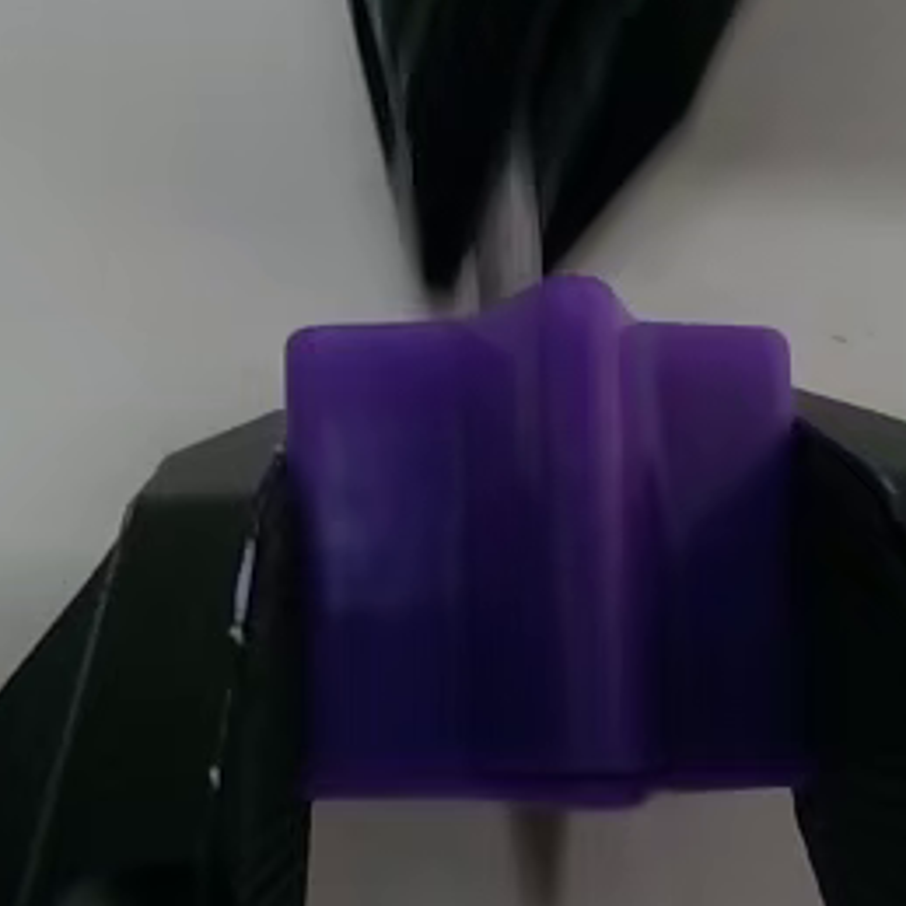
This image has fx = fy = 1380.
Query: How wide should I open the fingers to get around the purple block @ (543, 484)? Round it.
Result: ~3 cm
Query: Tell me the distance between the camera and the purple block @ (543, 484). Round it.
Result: ~8 cm
